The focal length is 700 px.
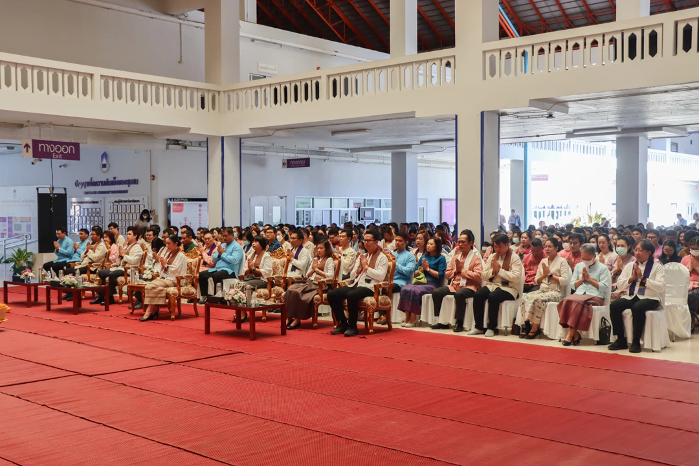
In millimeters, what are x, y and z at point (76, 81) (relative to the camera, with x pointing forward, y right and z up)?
(13398, -5200, 2874)

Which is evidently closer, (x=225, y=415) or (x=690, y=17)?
(x=225, y=415)

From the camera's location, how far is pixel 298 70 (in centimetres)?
2120

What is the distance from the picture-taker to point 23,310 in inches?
450

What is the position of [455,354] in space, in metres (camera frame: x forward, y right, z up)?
(7.70, 1.16, -1.33)

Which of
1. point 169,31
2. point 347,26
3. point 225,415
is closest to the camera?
point 225,415

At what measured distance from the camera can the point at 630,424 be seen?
203 inches

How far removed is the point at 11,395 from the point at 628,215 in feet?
52.2

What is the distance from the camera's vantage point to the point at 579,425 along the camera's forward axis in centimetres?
515

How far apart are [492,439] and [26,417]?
344 cm

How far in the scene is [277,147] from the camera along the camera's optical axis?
2073 centimetres

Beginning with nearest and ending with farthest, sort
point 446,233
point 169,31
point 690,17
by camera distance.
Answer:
1. point 690,17
2. point 446,233
3. point 169,31

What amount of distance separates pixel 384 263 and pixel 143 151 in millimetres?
11292

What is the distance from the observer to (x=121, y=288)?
1216 cm

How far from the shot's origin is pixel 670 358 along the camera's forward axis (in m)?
7.38

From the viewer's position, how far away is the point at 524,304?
8586 millimetres

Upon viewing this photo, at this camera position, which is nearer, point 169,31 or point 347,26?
point 169,31

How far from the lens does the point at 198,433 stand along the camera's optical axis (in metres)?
4.94

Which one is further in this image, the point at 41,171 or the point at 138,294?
the point at 41,171

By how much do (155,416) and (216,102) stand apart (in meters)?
11.6

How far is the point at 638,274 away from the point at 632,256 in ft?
5.23

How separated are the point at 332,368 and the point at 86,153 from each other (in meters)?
15.2

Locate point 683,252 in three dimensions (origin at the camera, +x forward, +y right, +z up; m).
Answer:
(10.06, 4.77, -0.27)
